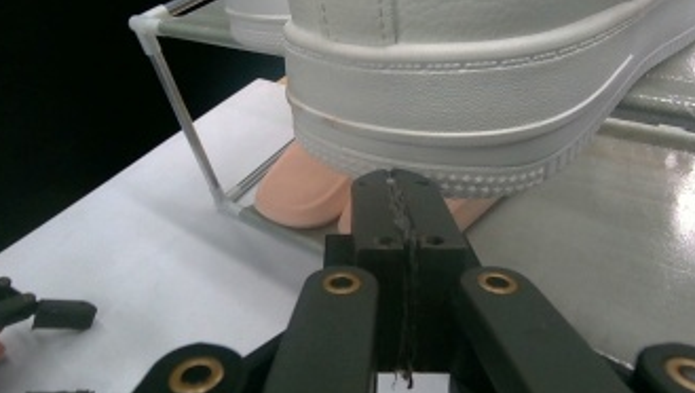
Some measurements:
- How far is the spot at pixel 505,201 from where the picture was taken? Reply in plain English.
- Looking through the camera, the spot at pixel 505,201 is about 38.7 cm away.
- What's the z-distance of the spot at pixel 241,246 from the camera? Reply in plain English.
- The camera sees the spot at pixel 241,246 at a depth of 41.0 cm.
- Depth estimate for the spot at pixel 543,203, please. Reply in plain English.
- The spot at pixel 543,203 appears at a camera distance of 37.7 cm.
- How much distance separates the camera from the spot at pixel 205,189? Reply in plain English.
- The distance between the lens and the spot at pixel 205,189 is 48.1 cm.
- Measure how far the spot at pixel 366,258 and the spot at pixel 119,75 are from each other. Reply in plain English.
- distance from the spot at pixel 366,258 to the spot at pixel 119,75 is roughly 129.8 cm
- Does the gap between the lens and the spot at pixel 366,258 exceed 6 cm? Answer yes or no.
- Yes.
